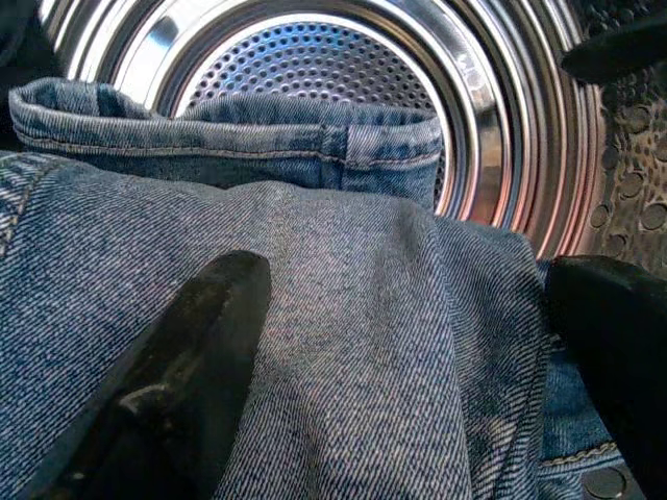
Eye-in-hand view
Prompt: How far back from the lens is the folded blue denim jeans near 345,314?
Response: The distance from the camera to the folded blue denim jeans near 345,314 is 101 mm.

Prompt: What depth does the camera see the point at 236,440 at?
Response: The distance between the camera and the point at 236,440 comes out to 83 mm.

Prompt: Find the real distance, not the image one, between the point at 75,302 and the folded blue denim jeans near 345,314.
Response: The 3D distance between the point at 75,302 and the folded blue denim jeans near 345,314 comes to 59 mm.

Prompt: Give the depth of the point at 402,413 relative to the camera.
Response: Looking through the camera, the point at 402,413 is about 79 mm away.

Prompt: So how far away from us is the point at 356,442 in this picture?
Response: Looking through the camera, the point at 356,442 is about 75 mm away.

